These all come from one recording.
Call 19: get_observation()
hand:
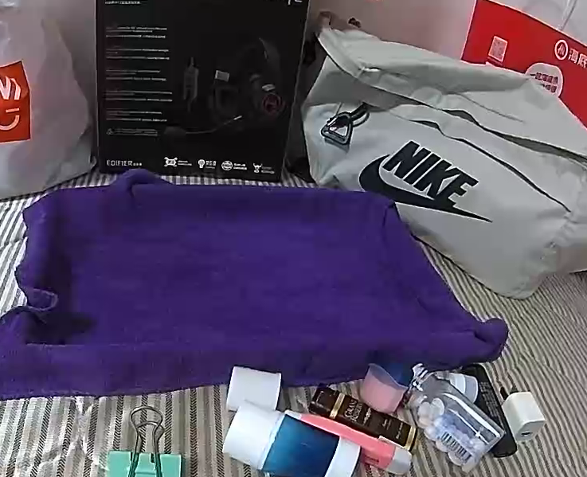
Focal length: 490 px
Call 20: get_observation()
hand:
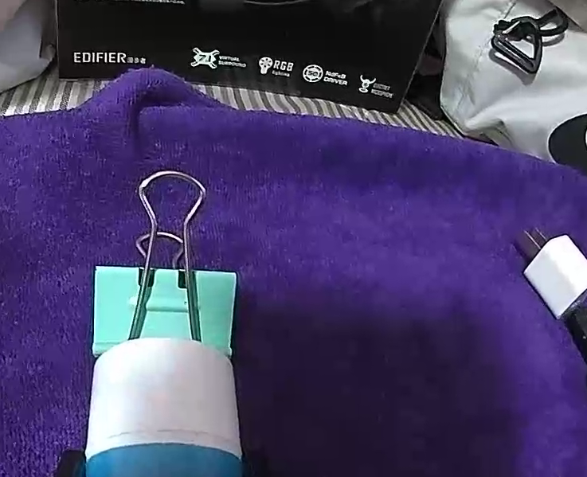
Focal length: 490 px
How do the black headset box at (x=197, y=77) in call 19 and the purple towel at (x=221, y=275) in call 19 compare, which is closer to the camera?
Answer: It looks like the purple towel is nearer.
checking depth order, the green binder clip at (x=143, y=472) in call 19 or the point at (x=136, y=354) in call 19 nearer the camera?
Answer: I'd say the green binder clip at (x=143, y=472) in call 19.
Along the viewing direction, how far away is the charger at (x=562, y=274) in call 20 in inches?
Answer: That's 8.0 inches.
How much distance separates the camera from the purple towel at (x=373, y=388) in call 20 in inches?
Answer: Looks like 6.0 inches.
